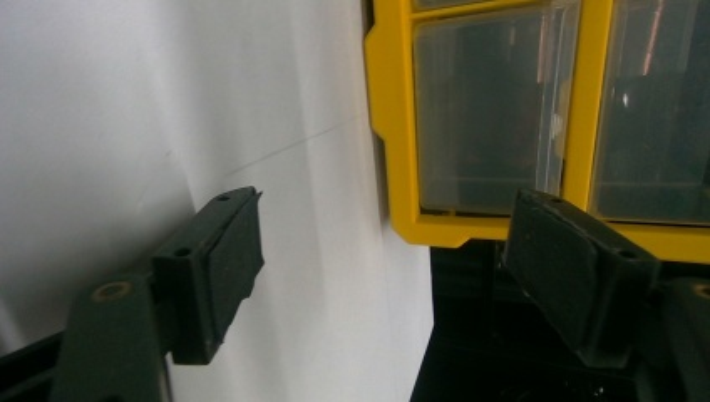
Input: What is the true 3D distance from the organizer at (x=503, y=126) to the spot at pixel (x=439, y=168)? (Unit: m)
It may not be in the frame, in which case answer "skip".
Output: Approximately 0.043 m.
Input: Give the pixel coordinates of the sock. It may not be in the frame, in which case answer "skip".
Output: skip
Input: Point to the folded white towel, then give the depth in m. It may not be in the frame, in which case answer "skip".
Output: skip
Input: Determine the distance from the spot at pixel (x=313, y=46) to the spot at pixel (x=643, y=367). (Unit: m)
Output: Roughly 0.150 m.
